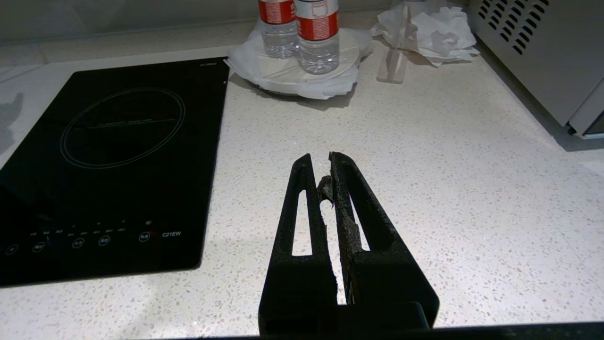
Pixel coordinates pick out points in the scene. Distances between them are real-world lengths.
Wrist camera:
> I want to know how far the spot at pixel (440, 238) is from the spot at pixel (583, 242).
~14.3 centimetres
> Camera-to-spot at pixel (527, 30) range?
~42.8 centimetres
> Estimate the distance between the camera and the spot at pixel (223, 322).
~28.0 centimetres
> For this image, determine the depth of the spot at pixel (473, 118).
~43.6 centimetres
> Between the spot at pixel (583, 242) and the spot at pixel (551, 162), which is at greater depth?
the spot at pixel (551, 162)
